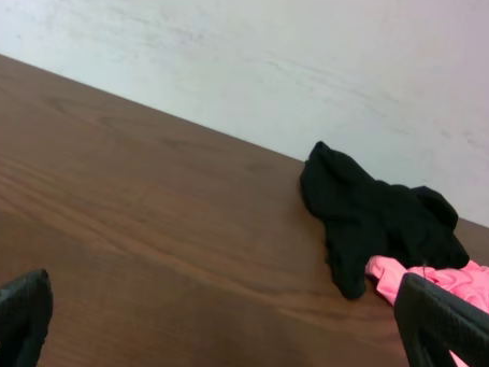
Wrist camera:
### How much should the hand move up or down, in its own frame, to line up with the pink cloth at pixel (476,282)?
Down 21.5cm.

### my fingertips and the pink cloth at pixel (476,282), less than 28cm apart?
No.

